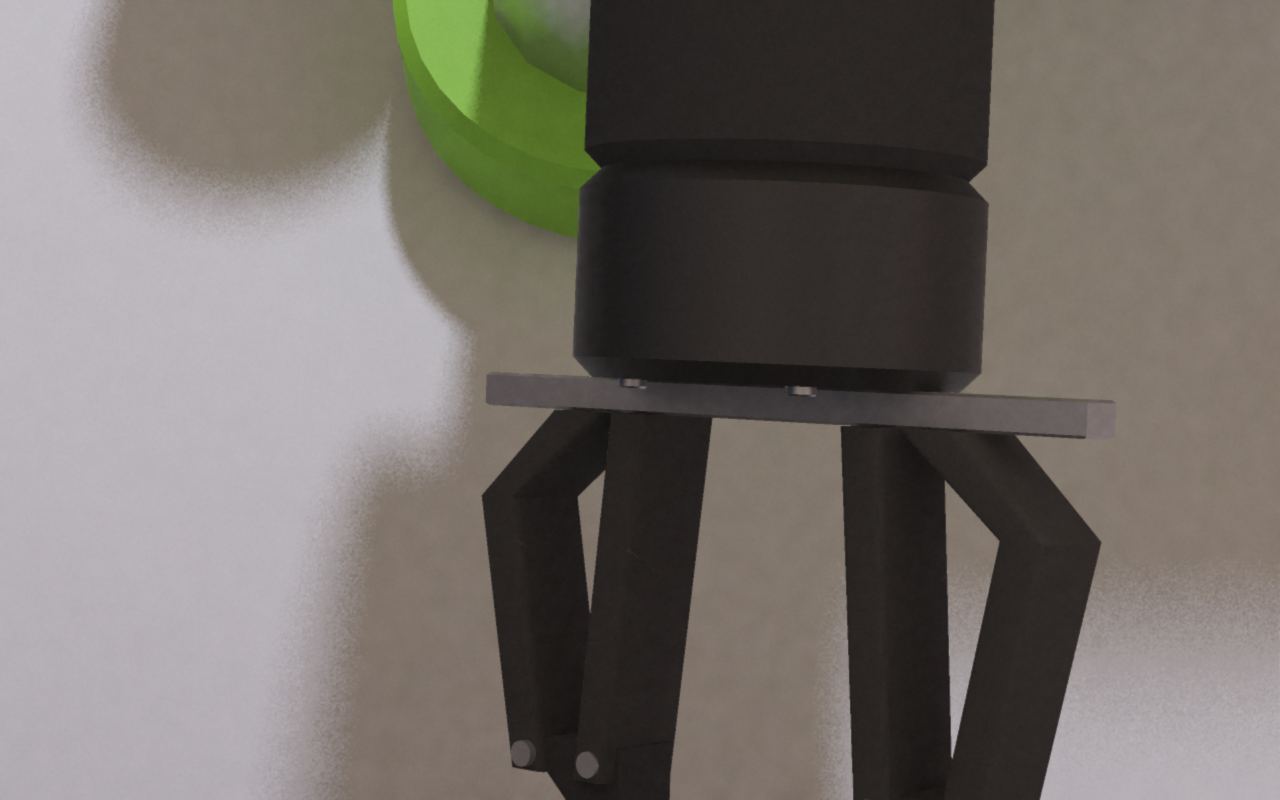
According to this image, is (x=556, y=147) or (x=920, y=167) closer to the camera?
(x=920, y=167)

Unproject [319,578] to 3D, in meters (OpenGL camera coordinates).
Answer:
(-0.084, -0.047, -0.643)

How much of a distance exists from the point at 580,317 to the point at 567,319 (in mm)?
277

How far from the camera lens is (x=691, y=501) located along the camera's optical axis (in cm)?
42.5

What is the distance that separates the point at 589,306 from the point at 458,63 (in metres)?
0.29

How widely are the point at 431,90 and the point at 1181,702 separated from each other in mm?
258

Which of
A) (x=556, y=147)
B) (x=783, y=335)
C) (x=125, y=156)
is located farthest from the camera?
(x=125, y=156)

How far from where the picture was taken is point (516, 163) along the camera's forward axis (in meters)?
0.66

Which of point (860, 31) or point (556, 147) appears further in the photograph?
point (556, 147)

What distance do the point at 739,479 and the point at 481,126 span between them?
0.12 m

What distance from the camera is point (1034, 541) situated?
366 millimetres

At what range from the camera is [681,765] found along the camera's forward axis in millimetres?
618

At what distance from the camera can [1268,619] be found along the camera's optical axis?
633mm

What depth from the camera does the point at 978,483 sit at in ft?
1.22

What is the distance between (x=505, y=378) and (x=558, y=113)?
237 mm

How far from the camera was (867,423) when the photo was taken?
0.39 m

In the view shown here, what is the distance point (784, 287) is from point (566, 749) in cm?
10.0

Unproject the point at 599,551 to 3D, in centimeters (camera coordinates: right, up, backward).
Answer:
(-0.7, -2.6, -41.7)

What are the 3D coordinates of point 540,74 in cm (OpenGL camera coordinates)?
(-2.7, 8.9, -66.9)

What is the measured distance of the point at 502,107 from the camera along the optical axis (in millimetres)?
665

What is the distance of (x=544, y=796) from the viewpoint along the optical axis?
24.24 inches

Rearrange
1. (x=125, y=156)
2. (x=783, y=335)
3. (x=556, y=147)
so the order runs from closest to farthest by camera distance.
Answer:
1. (x=783, y=335)
2. (x=556, y=147)
3. (x=125, y=156)
